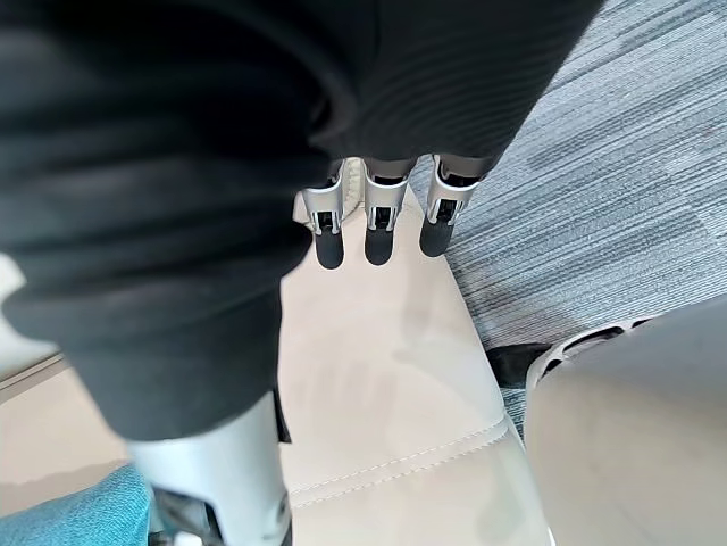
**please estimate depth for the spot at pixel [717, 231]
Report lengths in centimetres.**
The camera is 48.8 cm from the spot at pixel [717, 231].

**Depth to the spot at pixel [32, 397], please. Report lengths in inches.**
Somewhere near 12.9 in.

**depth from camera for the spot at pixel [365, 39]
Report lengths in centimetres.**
I'd estimate 5.2 cm.

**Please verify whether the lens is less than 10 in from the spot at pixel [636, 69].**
no

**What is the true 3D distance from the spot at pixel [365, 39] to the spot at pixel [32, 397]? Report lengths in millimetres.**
They're about 441 mm apart.

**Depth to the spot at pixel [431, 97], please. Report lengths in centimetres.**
About 6.7 cm from the camera.

